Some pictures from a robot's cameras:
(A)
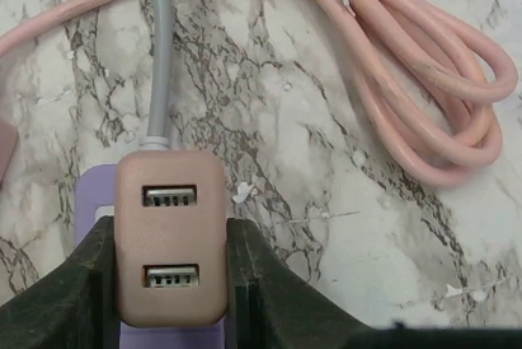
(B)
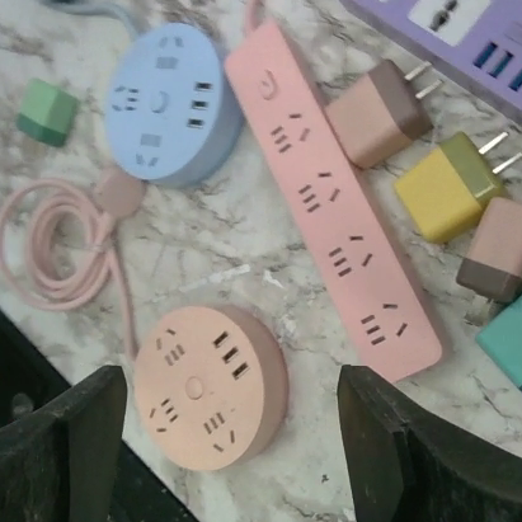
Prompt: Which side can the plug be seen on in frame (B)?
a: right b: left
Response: a: right

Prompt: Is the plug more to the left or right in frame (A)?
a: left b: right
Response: a: left

